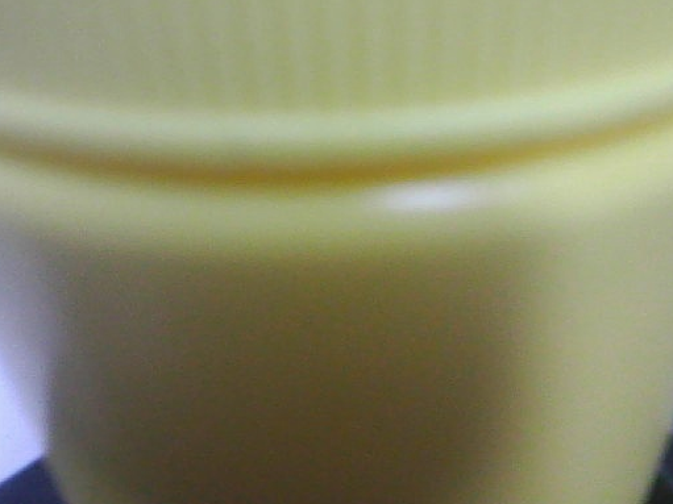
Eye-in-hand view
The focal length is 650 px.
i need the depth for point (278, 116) 13.0 cm
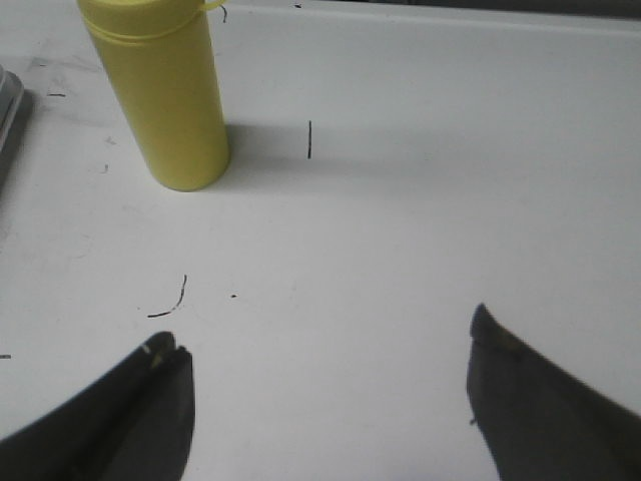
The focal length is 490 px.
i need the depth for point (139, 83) 27.3 cm
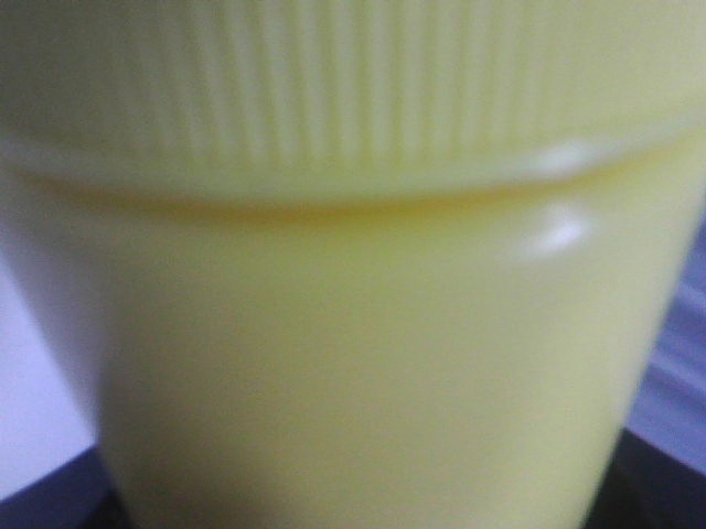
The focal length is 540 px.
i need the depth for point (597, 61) 17.6 cm
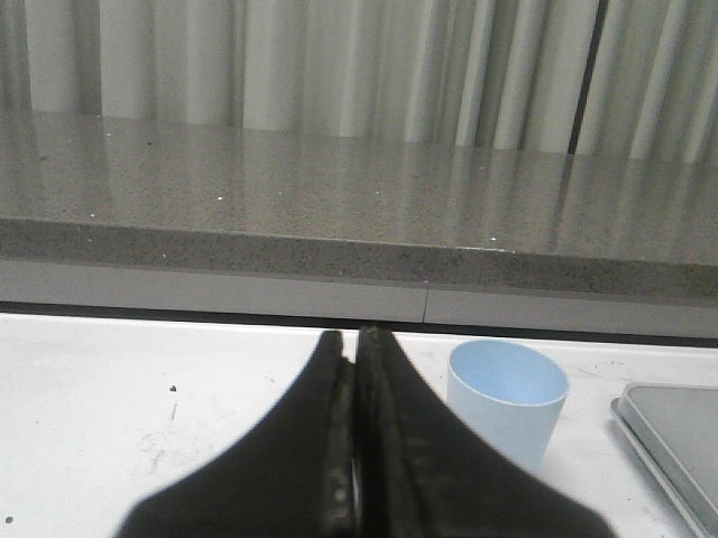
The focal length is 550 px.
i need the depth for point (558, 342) 56.8 cm
